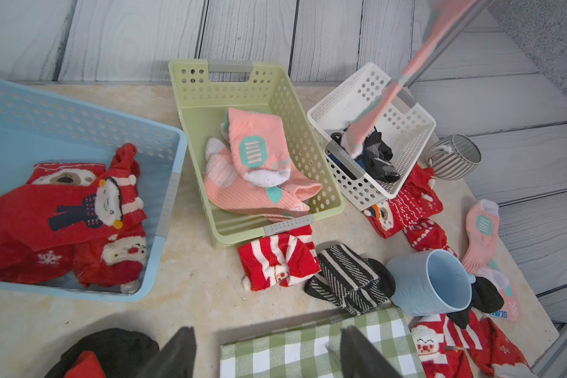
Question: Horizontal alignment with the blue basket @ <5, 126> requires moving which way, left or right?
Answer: left

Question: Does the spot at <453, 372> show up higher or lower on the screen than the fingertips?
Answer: lower

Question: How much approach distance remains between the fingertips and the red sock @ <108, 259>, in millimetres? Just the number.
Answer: 157

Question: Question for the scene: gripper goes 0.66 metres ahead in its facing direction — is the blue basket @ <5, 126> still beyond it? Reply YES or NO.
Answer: NO

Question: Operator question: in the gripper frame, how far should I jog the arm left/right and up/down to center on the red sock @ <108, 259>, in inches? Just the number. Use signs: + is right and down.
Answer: -7.5, 3.7

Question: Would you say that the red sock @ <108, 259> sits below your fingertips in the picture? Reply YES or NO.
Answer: NO

